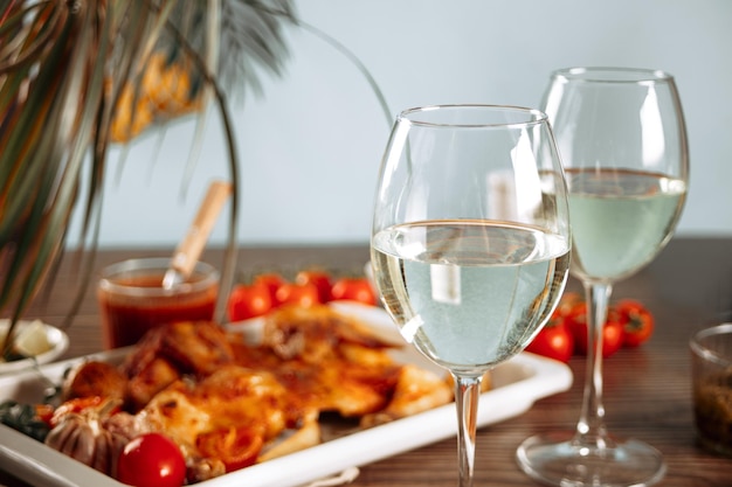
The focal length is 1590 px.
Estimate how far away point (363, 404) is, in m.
0.915
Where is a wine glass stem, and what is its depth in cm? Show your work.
Position in the image: (594, 369)
Endpoints: (592, 447), (598, 284)
Size in pixels = √((598 - 592)² + (447 - 284)²) = 163 px
Actual size ≈ 9.0 cm
Distance = focal length × actual size / size in pixels = 1590 × 9.0 / 163 = 87.8 cm
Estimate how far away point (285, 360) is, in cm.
100.9
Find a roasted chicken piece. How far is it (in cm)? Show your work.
Position in the image: (260, 387)
Endpoints: (74, 394), (439, 376)
Size in pixels = √((439 - 74)² + (394 - 376)²) = 365 px
Actual size ≈ 21.3 cm
Distance = focal length × actual size / size in pixels = 1590 × 21.3 / 365 = 92.8 cm
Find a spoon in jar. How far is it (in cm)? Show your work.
Position in the image: (197, 235)
Endpoints: (168, 289), (225, 182)
Size in pixels = √((225 - 168)² + (289 - 182)²) = 121 px
Actual size ≈ 8.3 cm
Distance = focal length × actual size / size in pixels = 1590 × 8.3 / 121 = 109.1 cm
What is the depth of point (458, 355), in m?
0.696
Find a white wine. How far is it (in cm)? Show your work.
Position in the image: (470, 287)
Endpoints: (379, 285), (561, 290)
Size in pixels = √((561 - 379)² + (290 - 285)²) = 182 px
Actual size ≈ 7.9 cm
Distance = focal length × actual size / size in pixels = 1590 × 7.9 / 182 = 69.0 cm
